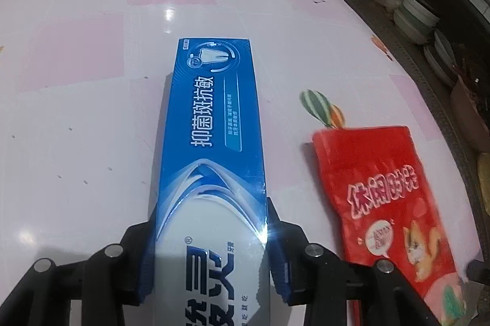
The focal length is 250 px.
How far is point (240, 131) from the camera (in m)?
0.112
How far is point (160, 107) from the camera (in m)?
0.150
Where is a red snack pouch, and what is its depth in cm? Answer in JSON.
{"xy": [371, 170], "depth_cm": 14.3}
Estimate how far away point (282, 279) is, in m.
0.071
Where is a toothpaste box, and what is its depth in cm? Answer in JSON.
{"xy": [212, 272], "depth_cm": 8.2}
